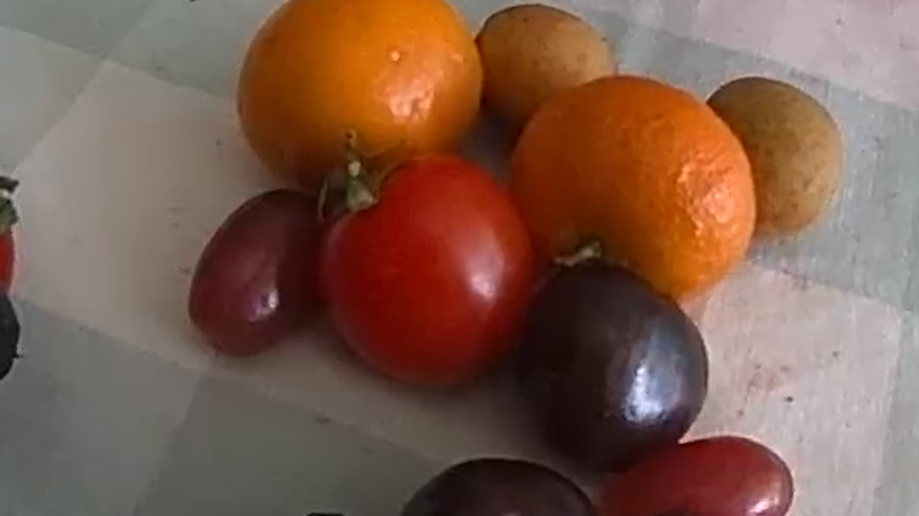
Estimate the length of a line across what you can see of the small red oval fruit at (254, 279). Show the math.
Real size ≈ 2.5 cm
Endpoints: (251, 352), (258, 196)
Size in pixels = √((258 − 251)² + (352 − 196)²) = 156 px
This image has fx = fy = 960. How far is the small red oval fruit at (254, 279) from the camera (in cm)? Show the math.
Distance = focal length × real size ÷ size in pixels = 960 × 2.5 ÷ 156 = 15.4 cm
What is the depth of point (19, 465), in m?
0.135
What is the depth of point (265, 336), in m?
0.142
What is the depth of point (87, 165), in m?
0.167
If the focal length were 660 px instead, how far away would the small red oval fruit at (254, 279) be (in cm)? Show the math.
Distance = focal length × real size ÷ size in pixels = 660 × 2.5 ÷ 156 = 10.6 cm
